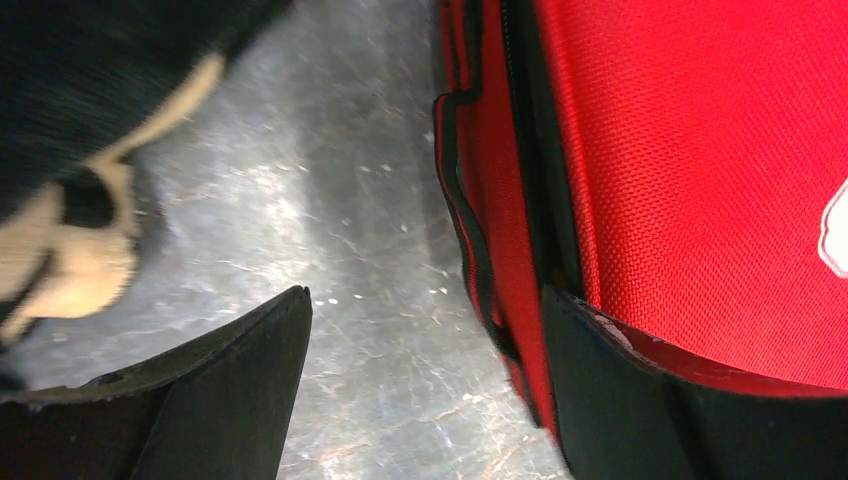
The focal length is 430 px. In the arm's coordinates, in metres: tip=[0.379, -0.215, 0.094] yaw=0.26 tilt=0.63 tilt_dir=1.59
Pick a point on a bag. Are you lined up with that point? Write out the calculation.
Bag: pixel (640, 117)
Going straight down, the gripper lands at: (399, 235)
Error right in the image ≈ 0.074 m
Error up in the image ≈ 0.059 m
Image right, in the arm's axes = (cos(yaw), sin(yaw)) = (cos(0.26), sin(0.26)) = (0.966, 0.257)
Image up, in the arm's axes = (-sin(yaw), cos(yaw)) = (-0.257, 0.966)
Move = error right × image right + error up × image up = 0.074 × (0.966, 0.257) + 0.059 × (-0.257, 0.966) = (0.056, 0.076) m
Target = tip + move = (0.379, -0.215) + (0.056, 0.076) = (0.435, -0.139) m
Distance to move = √(0.056² + 0.076²) = 0.094 m
Lined up (within 0.02 m)? 0.094 ≥ 0.02, so no
